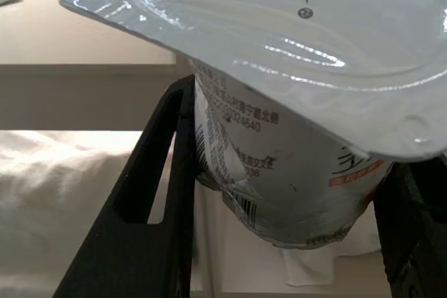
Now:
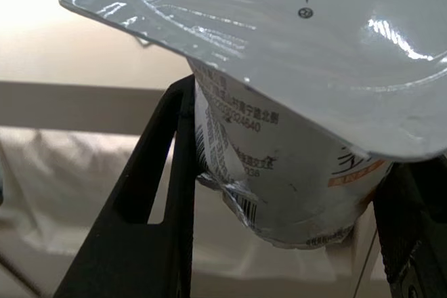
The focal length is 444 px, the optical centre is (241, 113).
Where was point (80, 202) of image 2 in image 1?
out of view
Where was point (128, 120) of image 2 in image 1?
out of view
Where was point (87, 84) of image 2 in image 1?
out of view
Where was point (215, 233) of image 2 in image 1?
[56, 258]
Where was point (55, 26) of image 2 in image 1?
out of view
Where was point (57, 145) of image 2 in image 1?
out of view
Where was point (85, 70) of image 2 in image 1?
out of view
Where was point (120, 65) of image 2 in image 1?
out of view
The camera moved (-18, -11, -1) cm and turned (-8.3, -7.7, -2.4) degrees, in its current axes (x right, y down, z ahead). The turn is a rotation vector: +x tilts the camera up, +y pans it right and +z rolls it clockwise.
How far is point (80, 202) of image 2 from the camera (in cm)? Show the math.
Same point in image 1: out of view, so can't triangulate
Depth ≈ 93.2 cm
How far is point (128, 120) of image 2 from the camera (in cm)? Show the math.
Same point in image 1: out of view, so can't triangulate
Depth ≈ 55.7 cm
